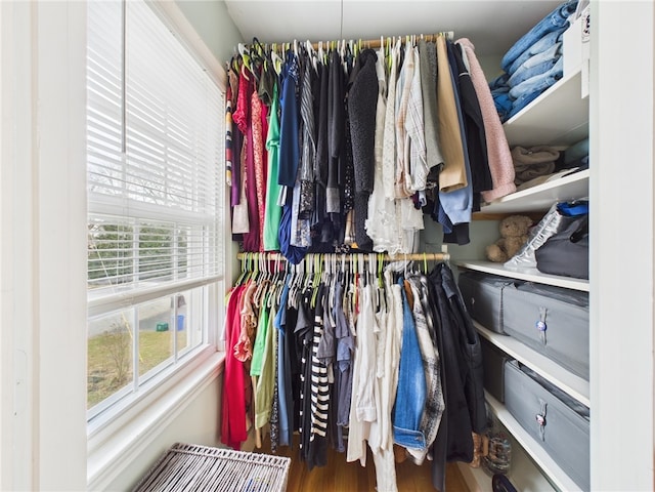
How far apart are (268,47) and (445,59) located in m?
0.88

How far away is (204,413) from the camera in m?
1.07

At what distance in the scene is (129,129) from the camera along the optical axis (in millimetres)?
765

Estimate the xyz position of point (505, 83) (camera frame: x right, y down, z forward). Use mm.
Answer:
(848, -775, 1145)

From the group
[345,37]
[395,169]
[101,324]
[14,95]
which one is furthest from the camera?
[345,37]

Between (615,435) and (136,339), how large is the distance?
1238mm

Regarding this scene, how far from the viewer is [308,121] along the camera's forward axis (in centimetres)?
110

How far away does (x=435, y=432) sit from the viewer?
106 centimetres

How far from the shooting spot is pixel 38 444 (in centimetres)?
39

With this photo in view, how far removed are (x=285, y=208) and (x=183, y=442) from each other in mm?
1039

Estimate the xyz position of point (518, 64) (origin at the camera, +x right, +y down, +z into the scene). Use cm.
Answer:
(83, -79, 104)

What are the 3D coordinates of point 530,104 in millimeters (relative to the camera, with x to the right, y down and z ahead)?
(772, -539, 911)

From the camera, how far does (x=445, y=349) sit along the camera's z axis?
1100mm

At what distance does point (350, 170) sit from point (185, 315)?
1038 millimetres

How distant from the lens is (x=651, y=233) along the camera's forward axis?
349mm

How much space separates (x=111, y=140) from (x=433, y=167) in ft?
3.72

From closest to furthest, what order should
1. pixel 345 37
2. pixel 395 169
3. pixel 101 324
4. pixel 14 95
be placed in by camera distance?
pixel 14 95, pixel 101 324, pixel 395 169, pixel 345 37

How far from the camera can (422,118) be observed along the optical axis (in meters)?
0.99

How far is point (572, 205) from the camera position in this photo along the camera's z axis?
0.86 m

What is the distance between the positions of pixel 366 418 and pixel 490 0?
2.05m

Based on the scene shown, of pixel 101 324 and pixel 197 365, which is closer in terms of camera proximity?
pixel 101 324

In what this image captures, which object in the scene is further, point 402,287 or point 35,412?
point 402,287
